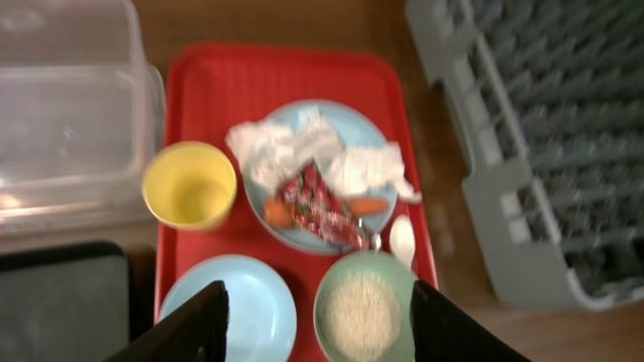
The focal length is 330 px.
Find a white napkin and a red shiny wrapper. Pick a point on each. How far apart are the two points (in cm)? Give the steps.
White napkin: pixel (274, 149), depth ≈ 35.1 cm
Red shiny wrapper: pixel (318, 209), depth ≈ 34.6 cm
Offset in the image plane ≈ 8.0 cm
Depth offset = 35.1 − 34.6 = 0.5 cm
Straight-line distance = √(offset in the image plane² + depth offset²) = √(8.0² + 0.5²) = 8.0 cm
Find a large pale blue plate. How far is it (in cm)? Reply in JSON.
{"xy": [263, 326], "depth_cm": 33.2}
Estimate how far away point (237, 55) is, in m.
0.42
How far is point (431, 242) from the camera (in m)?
0.41
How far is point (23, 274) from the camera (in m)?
0.30
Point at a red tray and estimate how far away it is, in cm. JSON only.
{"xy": [233, 80], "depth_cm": 41.5}
